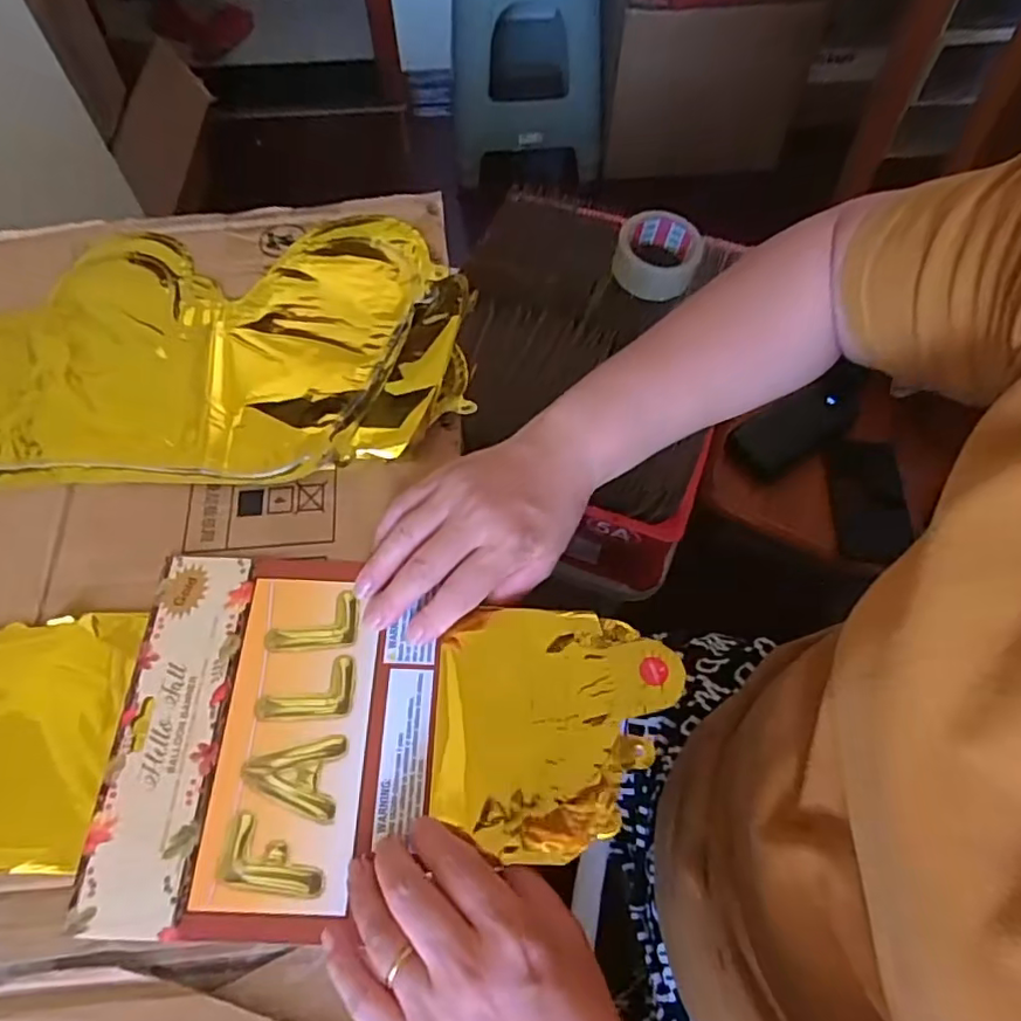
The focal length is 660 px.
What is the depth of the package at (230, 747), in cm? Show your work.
Edge pixels: (250, 559), (250, 941)
Real size ≈ 19.9 cm
Apparent size = 941 - 559 = 382 px
Depth = focal length · real size / apparent size = 660 · 19.9 / 382 = 34.4 cm
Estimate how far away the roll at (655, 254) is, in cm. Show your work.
Edge pixels: (612, 256), (703, 256)
Real size ≈ 10.8 cm
Apparent size = 703 - 612 = 91 px
Depth = focal length · real size / apparent size = 660 · 10.8 / 91 = 78.3 cm
